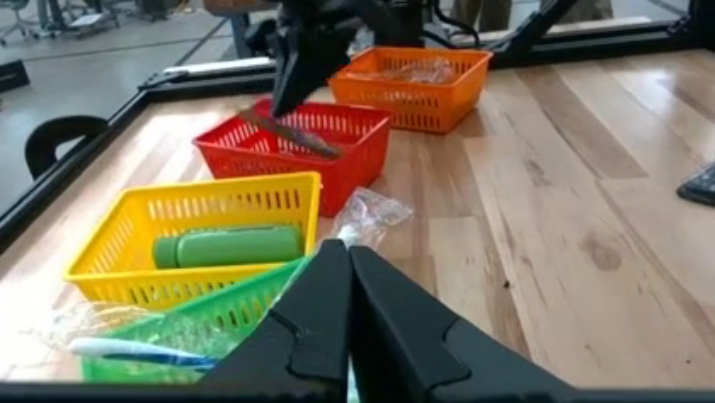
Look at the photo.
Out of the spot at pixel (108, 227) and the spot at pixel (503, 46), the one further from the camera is the spot at pixel (503, 46).
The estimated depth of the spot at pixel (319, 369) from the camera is 2.4 inches.
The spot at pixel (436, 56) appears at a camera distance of 26.6 inches.
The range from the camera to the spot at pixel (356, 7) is 18.1 inches.
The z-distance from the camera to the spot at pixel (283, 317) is 2.9 inches.
